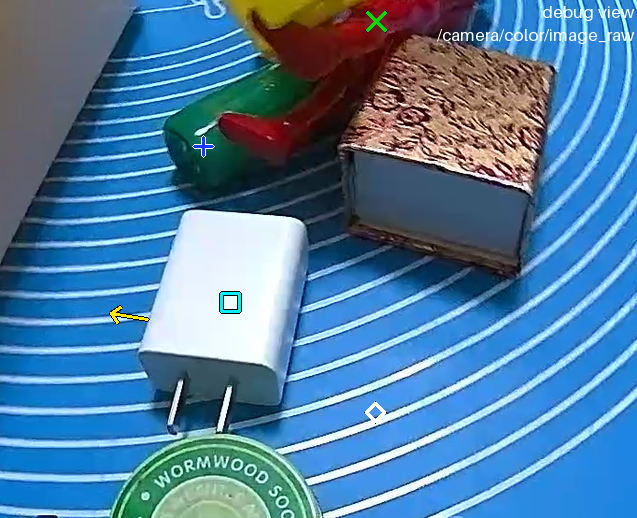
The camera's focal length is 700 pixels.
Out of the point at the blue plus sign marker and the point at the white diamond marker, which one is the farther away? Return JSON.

{"answer": "point at the blue plus sign marker"}

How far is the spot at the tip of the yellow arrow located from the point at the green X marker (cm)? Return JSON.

{"answer_cm": 11.3}

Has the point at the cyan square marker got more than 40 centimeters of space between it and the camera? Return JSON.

{"answer": false}

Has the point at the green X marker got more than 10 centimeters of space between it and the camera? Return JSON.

{"answer": true}

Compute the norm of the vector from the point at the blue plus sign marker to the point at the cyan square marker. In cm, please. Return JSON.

{"answer_cm": 5.9}

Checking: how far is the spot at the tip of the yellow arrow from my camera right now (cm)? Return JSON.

{"answer_cm": 19.5}

